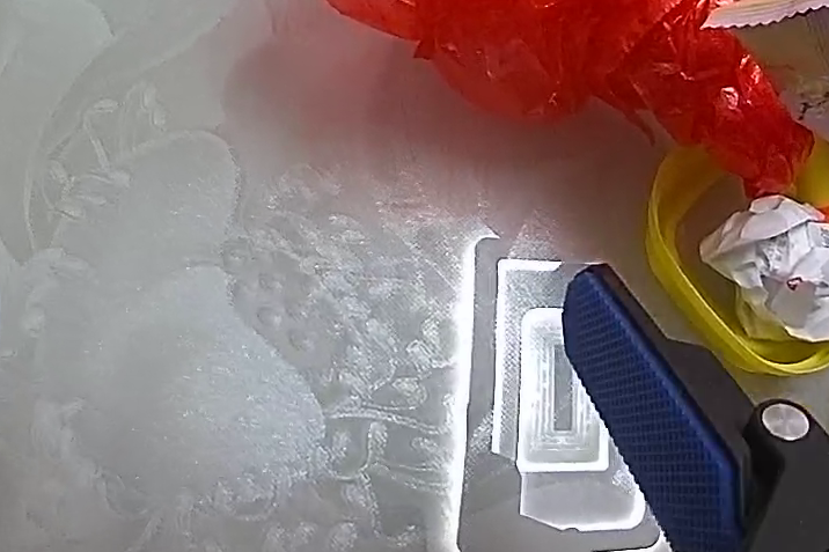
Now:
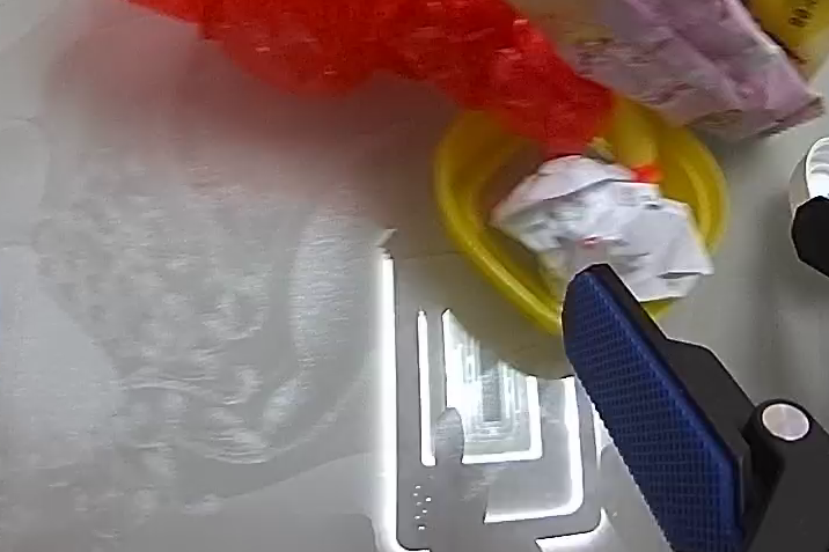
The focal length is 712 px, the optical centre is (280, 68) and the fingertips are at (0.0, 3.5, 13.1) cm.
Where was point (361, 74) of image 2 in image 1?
[578, 103]
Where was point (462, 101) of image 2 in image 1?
[682, 137]
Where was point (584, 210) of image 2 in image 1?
[787, 250]
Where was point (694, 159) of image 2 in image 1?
out of view
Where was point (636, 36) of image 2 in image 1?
out of view
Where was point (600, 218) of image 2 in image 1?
[801, 258]
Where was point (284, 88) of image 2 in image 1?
[495, 112]
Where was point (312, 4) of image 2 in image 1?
[542, 30]
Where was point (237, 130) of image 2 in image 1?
[435, 150]
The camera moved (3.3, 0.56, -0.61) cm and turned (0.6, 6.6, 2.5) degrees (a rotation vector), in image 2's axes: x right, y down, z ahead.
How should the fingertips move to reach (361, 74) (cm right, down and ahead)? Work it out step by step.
In image 1: (578, 103)
Lens distortion: too large to triangulate
Estimated depth ≈ 17.5 cm
Right of the camera = (x - centre x) · depth / focal length = (361 - 280) · 17.5 / 712 = 2.0 cm
Down from the camera = (y - centre y) · depth / focal length = (74 - 68) · 17.5 / 712 = 0.1 cm
From the fingertips = (right, down, depth) - fingertips = (2.0, 0.1, 17.5) - (0.0, 3.5, 13.1) = (2.0, -3.4, 4.4) cm
Would the fingertips close on that exact spot? no
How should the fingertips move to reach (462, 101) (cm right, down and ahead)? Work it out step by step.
In image 1: (682, 137)
Lens distortion: too large to triangulate
Estimated depth ≈ 16.3 cm
Right of the camera = (x - centre x) · depth / focal length = (462 - 280) · 16.3 / 712 = 4.2 cm
Down from the camera = (y - centre y) · depth / focal length = (101 - 68) · 16.3 / 712 = 0.8 cm
From the fingertips = (right, down, depth) - fingertips = (4.2, 0.8, 16.3) - (0.0, 3.5, 13.1) = (4.2, -2.7, 3.2) cm
Would the fingertips close on that exact spot? no
